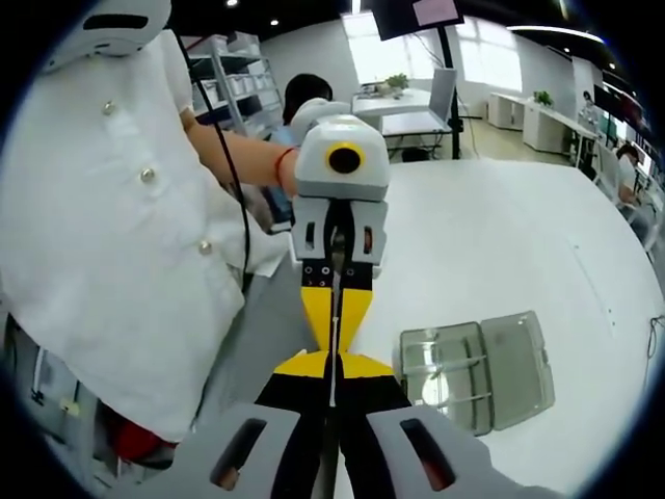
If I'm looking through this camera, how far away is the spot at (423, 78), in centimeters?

305.3

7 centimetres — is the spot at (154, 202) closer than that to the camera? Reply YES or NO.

NO

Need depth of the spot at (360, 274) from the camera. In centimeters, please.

15.6

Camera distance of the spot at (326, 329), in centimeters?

13.5

